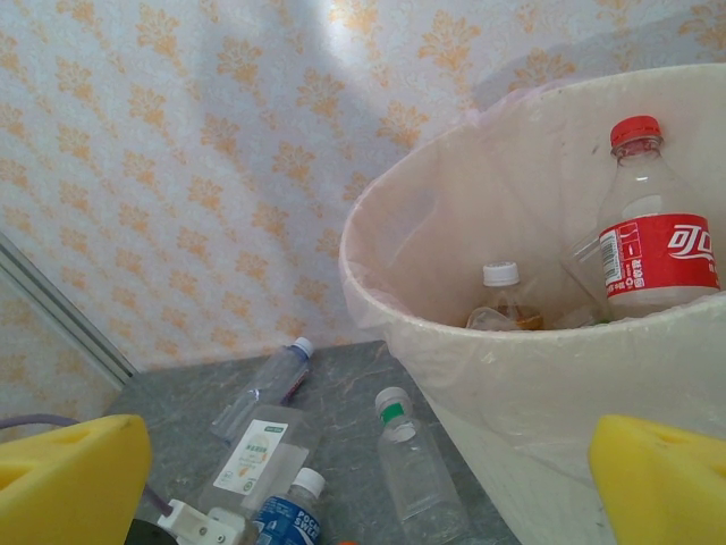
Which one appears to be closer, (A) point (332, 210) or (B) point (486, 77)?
(B) point (486, 77)

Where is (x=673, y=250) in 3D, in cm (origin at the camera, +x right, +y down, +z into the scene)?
(18.1, -1.1, 26.0)

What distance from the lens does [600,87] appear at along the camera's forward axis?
32.3 cm

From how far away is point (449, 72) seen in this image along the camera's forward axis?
436 mm

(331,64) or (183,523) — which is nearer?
(183,523)

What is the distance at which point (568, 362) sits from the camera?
16.0cm

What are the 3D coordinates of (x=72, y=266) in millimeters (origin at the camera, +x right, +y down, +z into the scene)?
(-505, -4, 751)

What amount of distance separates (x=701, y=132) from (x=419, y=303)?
22.3 cm

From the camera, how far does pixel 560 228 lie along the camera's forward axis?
0.393m

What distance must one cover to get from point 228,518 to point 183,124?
1.424 ft

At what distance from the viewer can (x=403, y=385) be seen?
0.568 meters

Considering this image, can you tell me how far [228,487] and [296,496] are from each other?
0.094 m

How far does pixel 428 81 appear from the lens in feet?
1.462

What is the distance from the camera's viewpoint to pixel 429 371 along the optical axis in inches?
8.12

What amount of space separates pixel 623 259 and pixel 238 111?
42.7 centimetres

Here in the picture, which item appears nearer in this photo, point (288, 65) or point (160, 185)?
point (288, 65)

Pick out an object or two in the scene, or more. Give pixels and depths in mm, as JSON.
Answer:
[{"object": "white-cap bottle", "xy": [503, 298], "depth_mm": 395}, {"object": "red-label bottle", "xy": [652, 244], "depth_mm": 267}]

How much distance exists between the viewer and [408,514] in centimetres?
38.6
